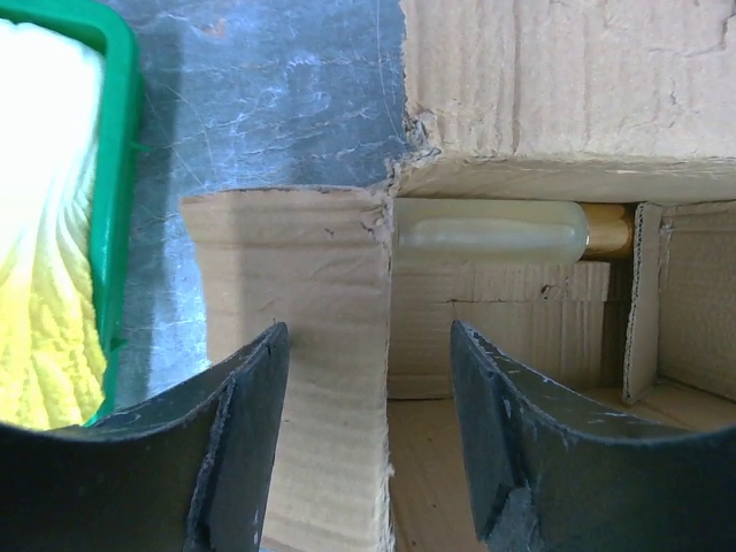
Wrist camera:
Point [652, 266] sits 30.5 cm from the camera.
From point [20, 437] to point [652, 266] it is 34.5 cm.
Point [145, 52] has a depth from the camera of 27.8 cm.
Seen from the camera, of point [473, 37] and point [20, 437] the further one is point [473, 37].
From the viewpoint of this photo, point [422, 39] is 13.3 cm away.
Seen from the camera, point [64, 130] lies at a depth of 21.8 cm.
